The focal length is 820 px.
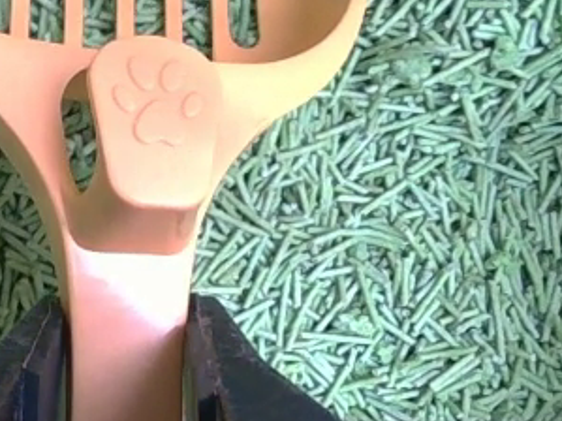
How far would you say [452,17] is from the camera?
0.191 m

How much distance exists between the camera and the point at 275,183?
0.184 meters

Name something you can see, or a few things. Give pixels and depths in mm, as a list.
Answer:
- orange slotted scoop (123, 79): 116 mm

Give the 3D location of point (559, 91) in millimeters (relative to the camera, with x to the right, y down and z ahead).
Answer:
(63, -28, 199)

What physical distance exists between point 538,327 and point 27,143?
0.456 feet

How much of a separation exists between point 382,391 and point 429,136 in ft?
0.203

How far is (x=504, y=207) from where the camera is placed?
20.8cm

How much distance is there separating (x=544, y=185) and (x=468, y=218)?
2.2cm

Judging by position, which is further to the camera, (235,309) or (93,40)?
(235,309)

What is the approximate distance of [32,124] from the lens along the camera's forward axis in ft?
0.406

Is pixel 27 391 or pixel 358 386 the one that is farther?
pixel 358 386

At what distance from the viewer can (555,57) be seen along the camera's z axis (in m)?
0.195

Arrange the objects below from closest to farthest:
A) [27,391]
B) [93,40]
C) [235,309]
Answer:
1. [27,391]
2. [93,40]
3. [235,309]

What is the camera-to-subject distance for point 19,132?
0.123m

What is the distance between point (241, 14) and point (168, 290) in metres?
0.065

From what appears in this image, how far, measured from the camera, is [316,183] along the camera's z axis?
19.2 cm

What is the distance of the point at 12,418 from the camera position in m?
0.088

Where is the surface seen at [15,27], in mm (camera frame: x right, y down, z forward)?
(-50, -34, 148)
